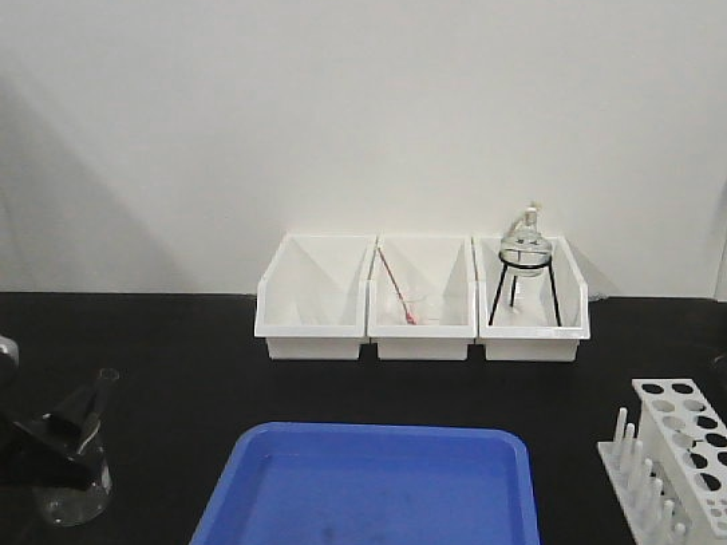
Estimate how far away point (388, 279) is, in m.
1.106
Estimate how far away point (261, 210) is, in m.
1.087
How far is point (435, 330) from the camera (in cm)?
92.5
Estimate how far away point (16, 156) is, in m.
1.056
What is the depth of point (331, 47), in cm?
98.6
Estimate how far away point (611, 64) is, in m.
0.992
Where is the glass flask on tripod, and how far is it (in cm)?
(526, 251), 100.5 cm
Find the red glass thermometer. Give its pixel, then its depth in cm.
(410, 318), 103.9 cm
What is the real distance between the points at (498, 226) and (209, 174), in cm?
48.0
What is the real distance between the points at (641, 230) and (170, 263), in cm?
80.4
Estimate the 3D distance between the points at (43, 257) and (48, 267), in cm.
1.8
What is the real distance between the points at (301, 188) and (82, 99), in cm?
36.0
